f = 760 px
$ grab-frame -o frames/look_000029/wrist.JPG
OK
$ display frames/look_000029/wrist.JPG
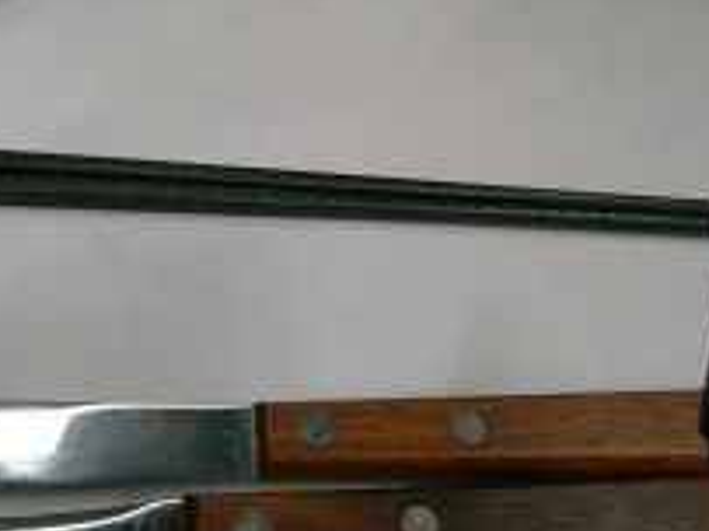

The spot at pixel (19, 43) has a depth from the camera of 18.4 centimetres.
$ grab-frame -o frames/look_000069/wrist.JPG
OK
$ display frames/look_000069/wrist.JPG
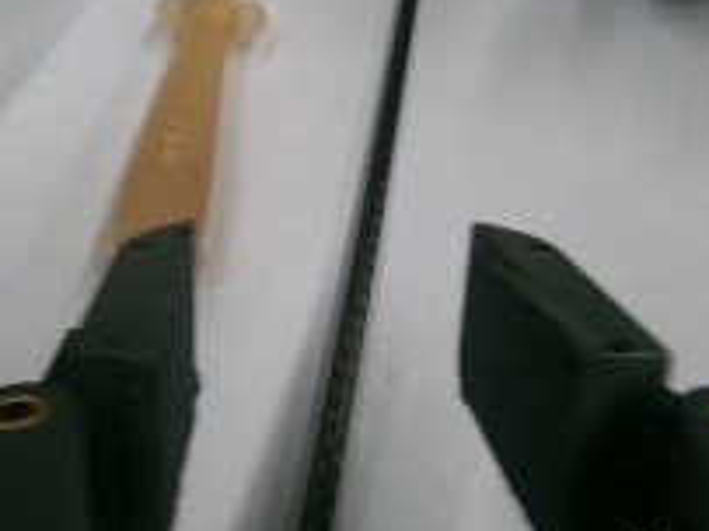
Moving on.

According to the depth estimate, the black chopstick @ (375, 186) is 17.1 centimetres from the camera.
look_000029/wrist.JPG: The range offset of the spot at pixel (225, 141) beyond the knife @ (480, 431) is 4.5 centimetres.
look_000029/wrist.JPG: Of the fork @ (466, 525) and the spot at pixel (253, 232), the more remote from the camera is the spot at pixel (253, 232).
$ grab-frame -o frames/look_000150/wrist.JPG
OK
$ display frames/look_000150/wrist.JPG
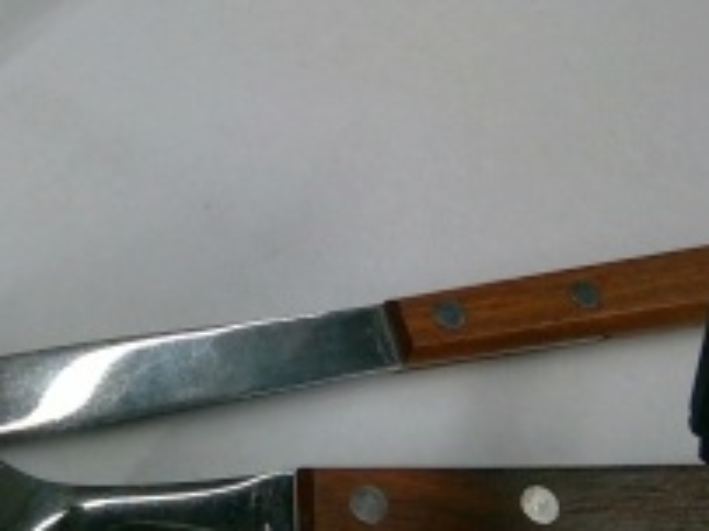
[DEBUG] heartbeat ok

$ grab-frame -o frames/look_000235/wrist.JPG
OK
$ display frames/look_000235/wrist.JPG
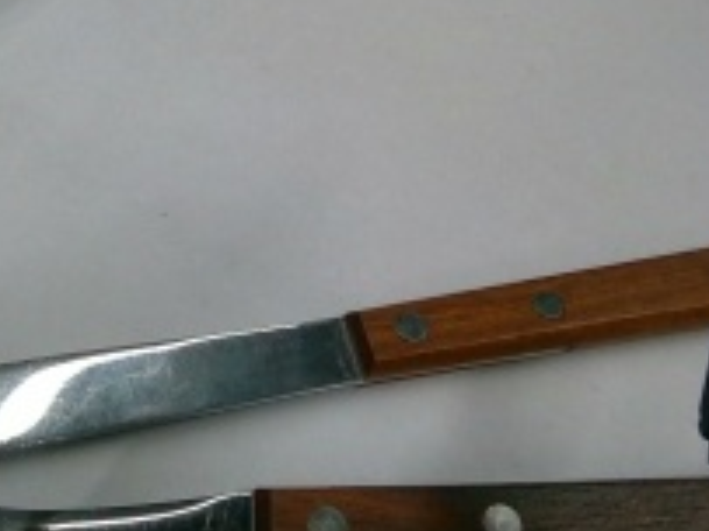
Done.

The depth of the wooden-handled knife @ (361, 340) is 13.6 centimetres.
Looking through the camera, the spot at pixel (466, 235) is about 16.4 centimetres away.
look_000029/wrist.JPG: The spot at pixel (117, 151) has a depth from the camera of 16.9 centimetres.
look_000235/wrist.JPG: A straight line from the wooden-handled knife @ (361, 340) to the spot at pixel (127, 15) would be 10.7 centimetres long.
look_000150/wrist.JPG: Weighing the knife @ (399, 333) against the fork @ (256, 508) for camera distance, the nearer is the fork.
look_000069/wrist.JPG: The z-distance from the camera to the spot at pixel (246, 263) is 15.6 centimetres.
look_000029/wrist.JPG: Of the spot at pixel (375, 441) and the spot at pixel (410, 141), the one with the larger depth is the spot at pixel (410, 141).
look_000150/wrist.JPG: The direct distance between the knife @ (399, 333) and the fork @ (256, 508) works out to 4.1 centimetres.
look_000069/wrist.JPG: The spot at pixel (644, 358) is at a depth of 7.3 centimetres.
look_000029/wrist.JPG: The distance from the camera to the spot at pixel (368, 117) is 19.4 centimetres.
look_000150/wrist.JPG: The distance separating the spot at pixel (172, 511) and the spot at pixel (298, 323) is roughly 4.1 centimetres.
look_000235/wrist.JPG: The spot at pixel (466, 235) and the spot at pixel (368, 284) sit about 2.6 centimetres from each other.
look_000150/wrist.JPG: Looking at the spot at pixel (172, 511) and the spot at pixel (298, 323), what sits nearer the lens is the spot at pixel (172, 511).
